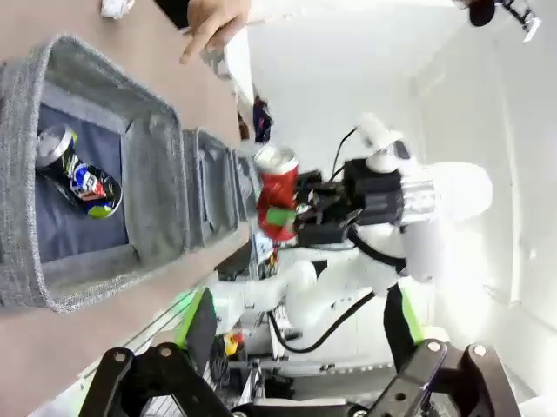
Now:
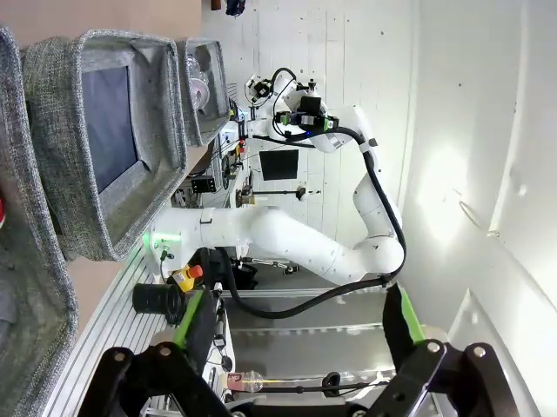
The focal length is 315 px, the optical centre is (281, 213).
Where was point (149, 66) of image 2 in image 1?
[213, 160]
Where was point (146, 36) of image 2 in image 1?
[217, 137]
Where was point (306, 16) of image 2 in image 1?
[325, 140]
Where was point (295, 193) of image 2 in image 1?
hidden
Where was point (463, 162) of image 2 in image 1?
[479, 248]
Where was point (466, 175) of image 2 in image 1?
[484, 259]
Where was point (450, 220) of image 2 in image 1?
[476, 305]
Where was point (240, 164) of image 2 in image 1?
[275, 274]
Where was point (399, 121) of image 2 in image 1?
hidden
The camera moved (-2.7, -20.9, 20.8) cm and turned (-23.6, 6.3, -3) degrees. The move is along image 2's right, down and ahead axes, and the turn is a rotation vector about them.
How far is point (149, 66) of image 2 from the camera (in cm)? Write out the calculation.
Match in image 1: (213, 160)
Lens distortion: too large to triangulate
Depth ≈ 42.8 cm
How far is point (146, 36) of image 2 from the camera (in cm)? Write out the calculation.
Match in image 1: (217, 137)
Lens distortion: too large to triangulate
Depth ≈ 31.2 cm
